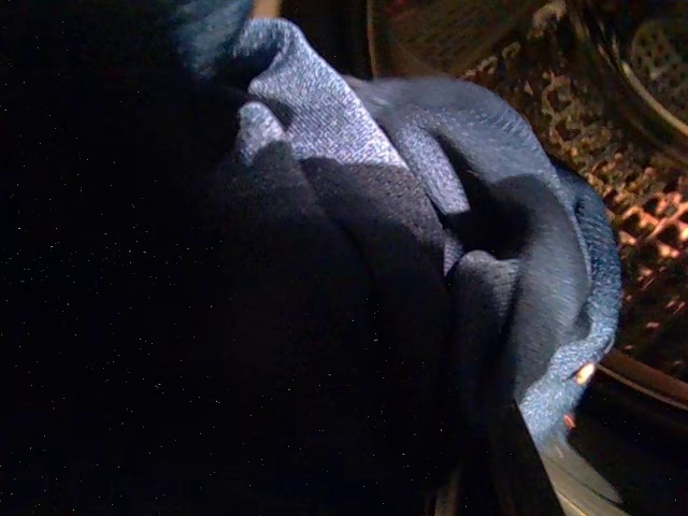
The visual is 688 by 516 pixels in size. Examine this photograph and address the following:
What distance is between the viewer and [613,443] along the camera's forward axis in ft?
0.80

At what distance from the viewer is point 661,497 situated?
0.20 meters

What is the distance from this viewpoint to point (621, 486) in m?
0.22

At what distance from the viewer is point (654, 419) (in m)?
0.24

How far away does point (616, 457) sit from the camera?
0.775 ft

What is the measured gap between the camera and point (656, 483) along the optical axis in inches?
8.33

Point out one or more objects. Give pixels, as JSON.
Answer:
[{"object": "drum", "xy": [559, 141]}]

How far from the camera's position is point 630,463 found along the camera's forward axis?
9.00 inches

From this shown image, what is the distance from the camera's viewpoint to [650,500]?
0.674ft
